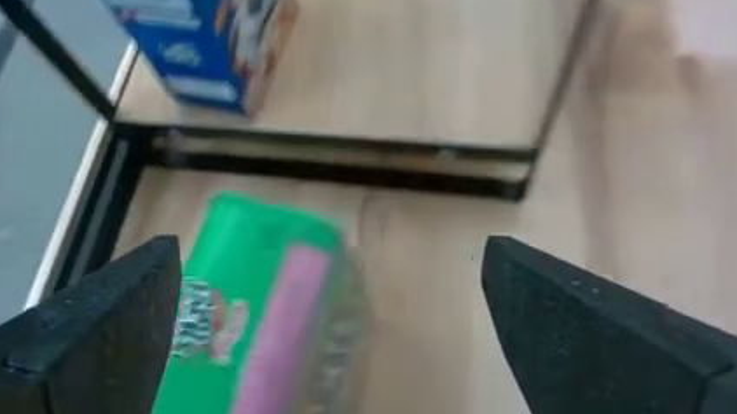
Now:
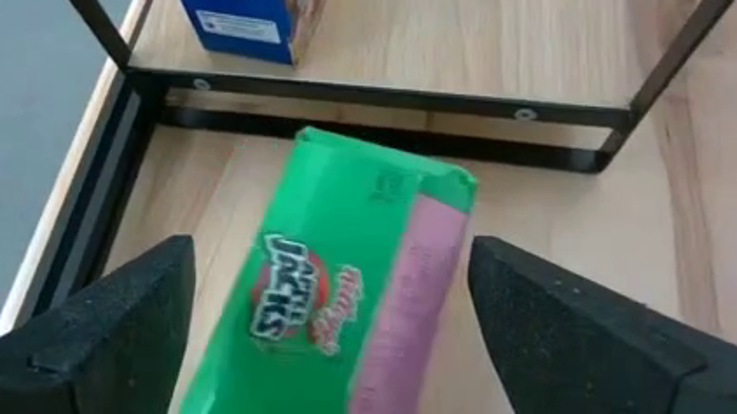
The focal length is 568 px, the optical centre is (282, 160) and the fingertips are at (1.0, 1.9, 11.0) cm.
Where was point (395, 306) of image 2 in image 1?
[271, 328]
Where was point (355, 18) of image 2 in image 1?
[306, 70]
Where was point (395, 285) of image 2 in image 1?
[271, 312]
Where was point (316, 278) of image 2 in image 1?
[216, 309]
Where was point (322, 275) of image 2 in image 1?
[220, 306]
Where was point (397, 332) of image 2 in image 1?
[271, 348]
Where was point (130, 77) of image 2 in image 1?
[117, 128]
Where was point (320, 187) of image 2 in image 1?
[224, 240]
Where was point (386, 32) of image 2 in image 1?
[332, 82]
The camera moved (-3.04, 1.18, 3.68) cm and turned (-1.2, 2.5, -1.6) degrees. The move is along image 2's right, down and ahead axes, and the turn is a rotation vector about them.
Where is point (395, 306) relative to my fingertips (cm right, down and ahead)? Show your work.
In image 1: (271, 328)
Lens distortion: small
Corrected for the turn = (271, 328) rotated by (1.2, -2.5, 1.6) degrees = (242, 315)
Parallax in x = 242 − 395 = -153 px
Pixels from centre = 242 − 282 = -40 px
Depth = (focal length × move right − pixels from centre × move ahead) / parallax = (568 × (-3.04) − (-40) × 3.68) / (-153) = (-1726.72 − (-147.2)) / (-153) = -1579.52 / (-153) = 10.3 cm
Right of the camera = (x − centre x) × depth / focal length = (395 − 282) × 10.3 / 568 = 2.0 cm
Down from the camera = (y − centre y) × depth / focal length = (306 − 160) × 10.3 / 568 = 2.6 cm
Offset = (right, down, depth) − fingertips = (2.0, 2.6, 10.3) − (1.0, 1.9, 11.0) = (1.0, 0.7, -0.7) cm
Between the fingers? yes
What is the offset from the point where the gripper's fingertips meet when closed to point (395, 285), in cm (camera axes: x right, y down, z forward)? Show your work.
In image 1: (271, 312)
Lens distortion: small
Corrected for the turn = (271, 312) rotated by (1.2, -2.5, 1.6) degrees = (242, 299)
Parallax in x = 242 − 395 = -153 px
Pixels from centre = 242 − 282 = -40 px
Depth = (focal length × move right − pixels from centre × move ahead) / parallax = (568 × (-3.04) − (-40) × 3.68) / (-153) = (-1726.72 − (-147.2)) / (-153) = -1579.52 / (-153) = 10.3 cm
Right of the camera = (x − centre x) × depth / focal length = (395 − 282) × 10.3 / 568 = 2.0 cm
Down from the camera = (y − centre y) × depth / focal length = (285 − 160) × 10.3 / 568 = 2.3 cm
Offset = (right, down, depth) − fingertips = (2.0, 2.3, 10.3) − (1.0, 1.9, 11.0) = (1.0, 0.4, -0.7) cm
Between the fingers? yes
